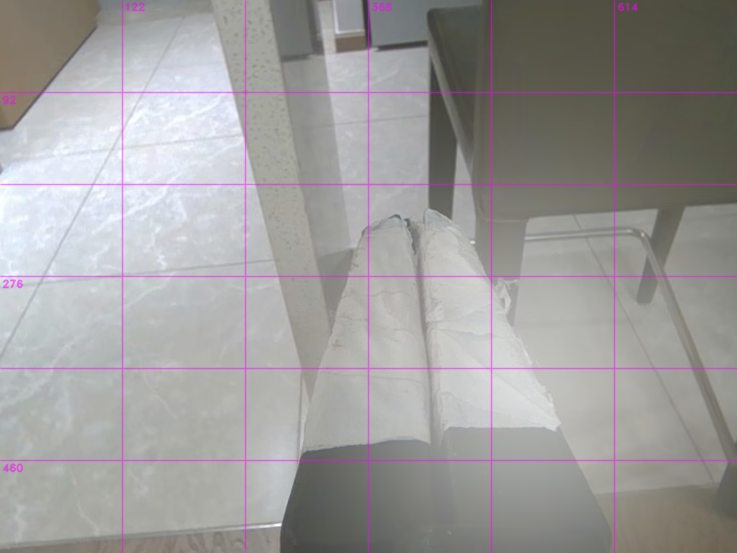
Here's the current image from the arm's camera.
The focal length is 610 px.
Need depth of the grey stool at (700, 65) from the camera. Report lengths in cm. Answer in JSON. {"estimate_cm": 42.9}
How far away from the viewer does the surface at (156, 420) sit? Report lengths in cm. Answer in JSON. {"estimate_cm": 106.4}
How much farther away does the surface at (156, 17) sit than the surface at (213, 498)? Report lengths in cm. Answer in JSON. {"estimate_cm": 175.7}
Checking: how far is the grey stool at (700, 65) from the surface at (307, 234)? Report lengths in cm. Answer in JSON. {"estimate_cm": 33.9}
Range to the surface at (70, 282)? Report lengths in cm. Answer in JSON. {"estimate_cm": 136.8}
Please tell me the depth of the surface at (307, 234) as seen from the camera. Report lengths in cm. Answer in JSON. {"estimate_cm": 56.3}
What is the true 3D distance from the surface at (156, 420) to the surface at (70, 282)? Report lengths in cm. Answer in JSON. {"estimate_cm": 49.5}
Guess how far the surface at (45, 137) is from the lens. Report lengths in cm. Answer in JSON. {"estimate_cm": 192.4}
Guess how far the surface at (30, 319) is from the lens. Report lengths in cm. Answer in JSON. {"estimate_cm": 128.2}
